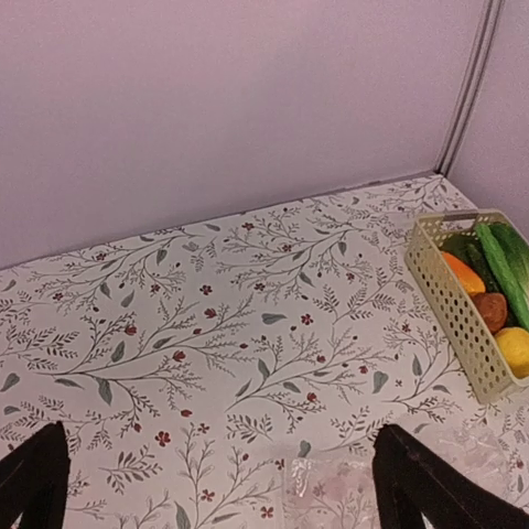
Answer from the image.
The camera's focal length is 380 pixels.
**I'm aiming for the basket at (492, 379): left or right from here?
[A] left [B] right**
[B] right

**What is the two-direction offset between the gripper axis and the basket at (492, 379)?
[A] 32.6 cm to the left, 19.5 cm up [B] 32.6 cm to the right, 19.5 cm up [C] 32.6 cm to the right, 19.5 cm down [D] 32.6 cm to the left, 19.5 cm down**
[C] 32.6 cm to the right, 19.5 cm down

